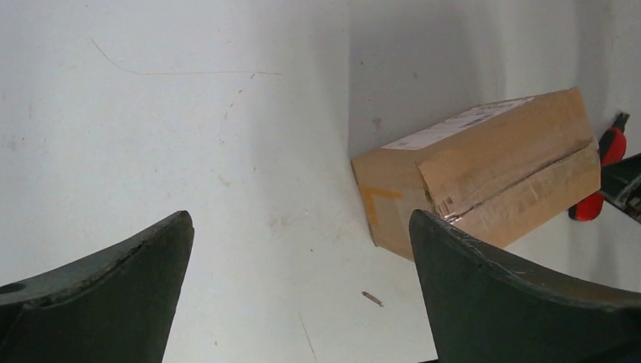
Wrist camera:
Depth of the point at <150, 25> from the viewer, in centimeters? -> 32 centimeters
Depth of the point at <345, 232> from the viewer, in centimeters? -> 39 centimeters
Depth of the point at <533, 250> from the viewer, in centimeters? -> 48 centimeters
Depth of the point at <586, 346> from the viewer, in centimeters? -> 6 centimeters
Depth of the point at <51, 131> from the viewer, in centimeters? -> 30 centimeters
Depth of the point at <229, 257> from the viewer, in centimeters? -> 35 centimeters
